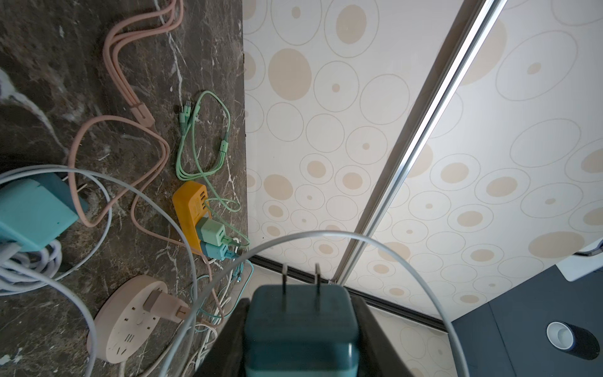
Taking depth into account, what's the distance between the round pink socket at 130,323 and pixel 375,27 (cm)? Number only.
60.6
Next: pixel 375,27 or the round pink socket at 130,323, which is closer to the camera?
round pink socket at 130,323
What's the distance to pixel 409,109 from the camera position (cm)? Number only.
47.2
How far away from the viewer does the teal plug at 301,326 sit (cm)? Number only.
6.8
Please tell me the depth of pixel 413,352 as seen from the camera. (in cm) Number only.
85.2
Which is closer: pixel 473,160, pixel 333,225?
pixel 473,160
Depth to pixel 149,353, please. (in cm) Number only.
39.8
